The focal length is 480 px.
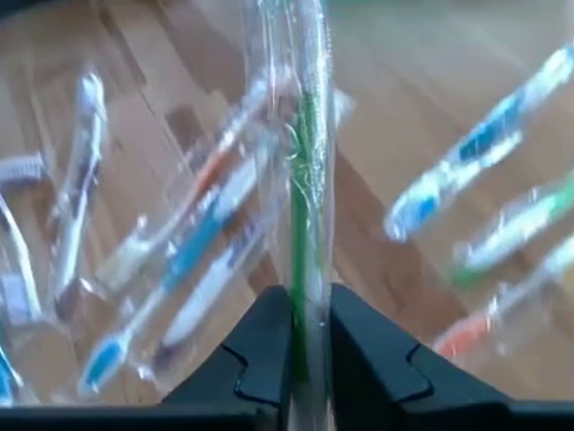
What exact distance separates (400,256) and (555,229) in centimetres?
8.1

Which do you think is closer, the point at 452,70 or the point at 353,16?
the point at 452,70

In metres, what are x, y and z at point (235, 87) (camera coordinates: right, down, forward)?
(-0.038, -0.092, 0.345)

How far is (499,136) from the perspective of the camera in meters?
0.289

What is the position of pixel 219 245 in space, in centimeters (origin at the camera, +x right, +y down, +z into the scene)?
(-3.9, 1.7, 26.9)

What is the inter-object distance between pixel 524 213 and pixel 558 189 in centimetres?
2.6

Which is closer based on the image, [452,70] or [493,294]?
[493,294]

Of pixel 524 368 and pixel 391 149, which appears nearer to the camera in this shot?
pixel 524 368

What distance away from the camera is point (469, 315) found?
0.233m

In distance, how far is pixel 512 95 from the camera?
306 millimetres

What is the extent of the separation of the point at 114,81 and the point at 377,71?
200 mm

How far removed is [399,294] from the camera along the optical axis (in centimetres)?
24.4

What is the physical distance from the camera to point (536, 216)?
258 millimetres

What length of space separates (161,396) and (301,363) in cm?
16.3

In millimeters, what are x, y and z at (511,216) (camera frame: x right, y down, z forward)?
(119, 0, 260)

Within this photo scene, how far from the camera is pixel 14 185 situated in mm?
313

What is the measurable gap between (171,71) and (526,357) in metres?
0.301

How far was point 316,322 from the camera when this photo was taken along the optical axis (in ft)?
0.307

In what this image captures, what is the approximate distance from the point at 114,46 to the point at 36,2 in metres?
0.126

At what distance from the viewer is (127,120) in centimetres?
34.0

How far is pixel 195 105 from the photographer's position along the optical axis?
1.117 ft

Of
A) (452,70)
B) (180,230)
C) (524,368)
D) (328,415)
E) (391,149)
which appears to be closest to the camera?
(328,415)

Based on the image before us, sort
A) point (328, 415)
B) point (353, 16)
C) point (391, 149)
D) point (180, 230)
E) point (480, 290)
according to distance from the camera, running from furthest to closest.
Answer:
point (353, 16) > point (391, 149) > point (180, 230) > point (480, 290) > point (328, 415)
